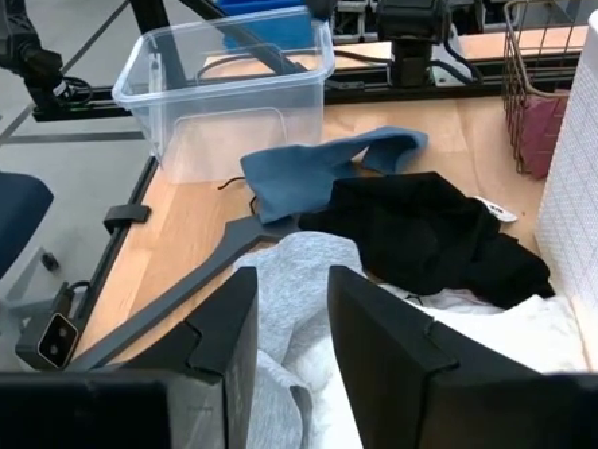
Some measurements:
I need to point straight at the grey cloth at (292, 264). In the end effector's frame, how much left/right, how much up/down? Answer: right by 0.023m / down by 0.098m
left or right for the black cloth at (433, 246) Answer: right
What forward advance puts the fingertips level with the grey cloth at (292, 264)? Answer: ~0.196m
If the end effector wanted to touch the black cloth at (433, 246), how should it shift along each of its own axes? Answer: right by 0.154m / down by 0.111m / forward by 0.256m
